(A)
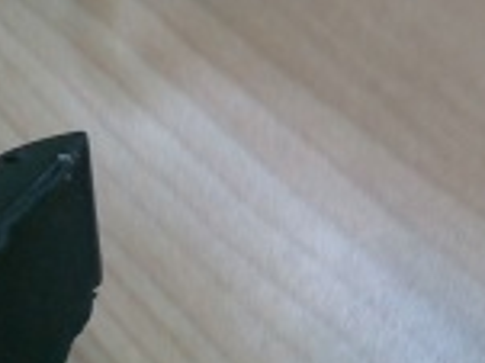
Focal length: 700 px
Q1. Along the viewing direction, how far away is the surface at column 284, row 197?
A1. Looks like 15.4 cm.

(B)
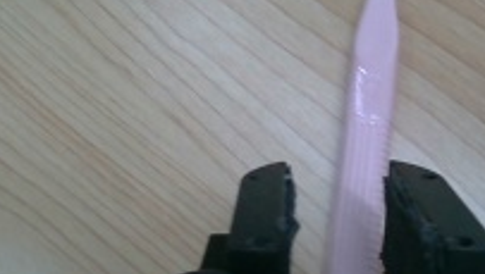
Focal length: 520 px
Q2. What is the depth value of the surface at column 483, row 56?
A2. 14.0 cm, roughly.

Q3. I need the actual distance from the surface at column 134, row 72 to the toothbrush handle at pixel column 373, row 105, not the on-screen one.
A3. Just about 7.0 cm.

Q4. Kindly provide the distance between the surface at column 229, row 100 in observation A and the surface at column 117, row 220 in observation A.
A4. Somewhere around 3.8 cm.

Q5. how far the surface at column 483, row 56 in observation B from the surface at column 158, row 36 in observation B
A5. Best guess: 9.4 cm.

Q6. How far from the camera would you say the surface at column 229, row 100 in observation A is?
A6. Around 16.6 cm.

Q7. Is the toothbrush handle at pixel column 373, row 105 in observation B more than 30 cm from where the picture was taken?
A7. No.

